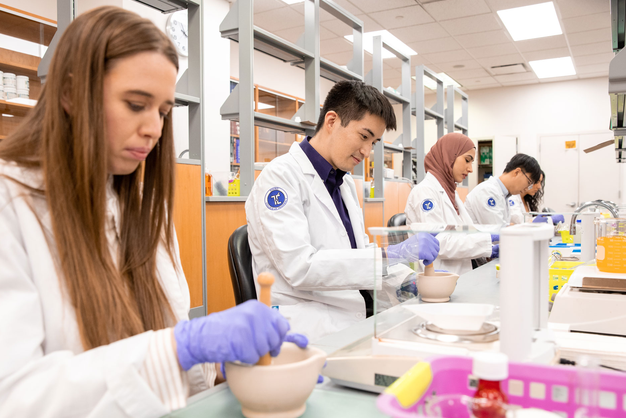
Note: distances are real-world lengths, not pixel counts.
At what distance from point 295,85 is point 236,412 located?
6.43 metres

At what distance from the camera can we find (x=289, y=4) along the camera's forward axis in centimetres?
484

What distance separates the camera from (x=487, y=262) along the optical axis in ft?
7.95

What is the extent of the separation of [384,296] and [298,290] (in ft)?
2.24

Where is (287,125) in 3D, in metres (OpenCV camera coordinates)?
(-0.17, -0.54, 3.15)

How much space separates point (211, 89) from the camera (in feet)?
15.4

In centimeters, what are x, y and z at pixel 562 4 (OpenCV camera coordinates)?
(245, -201, 489)

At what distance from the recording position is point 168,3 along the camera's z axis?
252 cm

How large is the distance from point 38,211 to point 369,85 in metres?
1.32

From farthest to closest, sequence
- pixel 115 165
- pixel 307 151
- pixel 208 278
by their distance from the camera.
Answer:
pixel 208 278 → pixel 307 151 → pixel 115 165

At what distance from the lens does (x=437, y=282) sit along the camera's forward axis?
1.30 metres

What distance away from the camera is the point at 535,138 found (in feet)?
26.3

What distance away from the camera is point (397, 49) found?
484 cm

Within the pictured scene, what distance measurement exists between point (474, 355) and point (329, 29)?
17.8 feet

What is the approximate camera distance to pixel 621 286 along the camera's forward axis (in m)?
1.18

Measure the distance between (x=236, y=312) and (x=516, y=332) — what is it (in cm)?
40

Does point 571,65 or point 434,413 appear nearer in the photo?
point 434,413

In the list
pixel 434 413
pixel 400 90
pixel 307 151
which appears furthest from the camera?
pixel 400 90

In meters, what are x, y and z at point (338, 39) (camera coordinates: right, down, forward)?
(0.30, -2.01, 5.85)

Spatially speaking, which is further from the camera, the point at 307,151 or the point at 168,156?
the point at 307,151

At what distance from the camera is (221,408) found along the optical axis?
70cm

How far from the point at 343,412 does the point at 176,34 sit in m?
4.21
